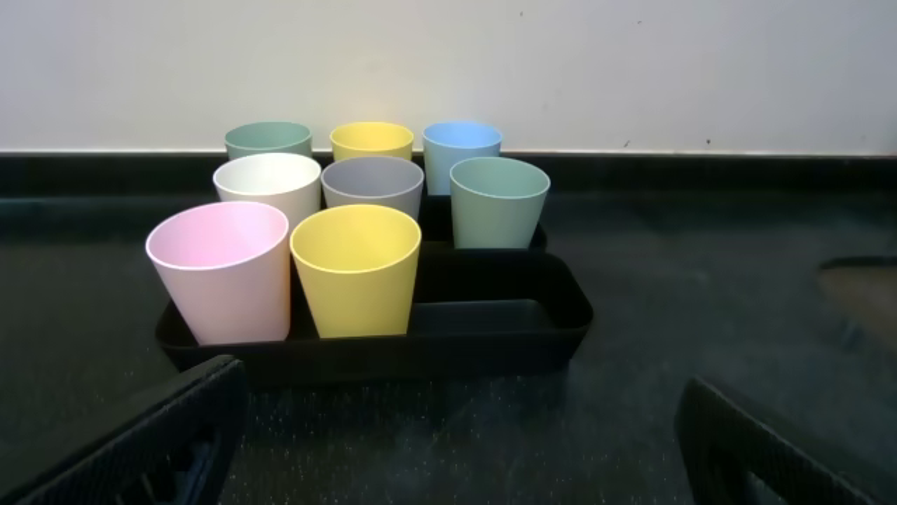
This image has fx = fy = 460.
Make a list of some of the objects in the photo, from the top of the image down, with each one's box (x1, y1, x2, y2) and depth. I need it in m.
1. yellow cup: [331, 122, 413, 161]; 0.427 m
2. blue cup: [423, 122, 502, 195]; 0.392 m
3. green cup: [224, 122, 313, 160]; 0.426 m
4. white cup: [213, 153, 321, 230]; 0.351 m
5. gray cup: [321, 157, 425, 219]; 0.362 m
6. green cup: [450, 157, 551, 248]; 0.316 m
7. black plastic tray: [418, 195, 547, 251]; 0.402 m
8. pink cup: [146, 202, 290, 345]; 0.226 m
9. yellow cup: [290, 205, 422, 338]; 0.304 m
10. black plastic tray: [157, 251, 593, 386]; 0.336 m

